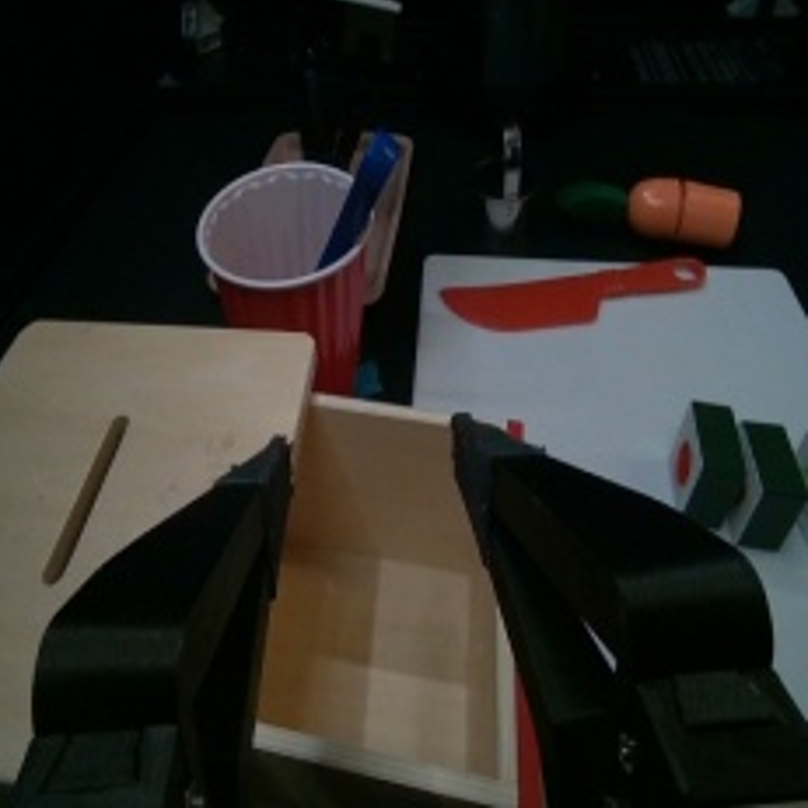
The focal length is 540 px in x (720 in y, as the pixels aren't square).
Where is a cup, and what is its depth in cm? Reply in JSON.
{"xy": [264, 236], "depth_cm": 32.4}
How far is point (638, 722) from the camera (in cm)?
7.0
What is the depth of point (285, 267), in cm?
33.8
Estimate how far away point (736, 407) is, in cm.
31.1
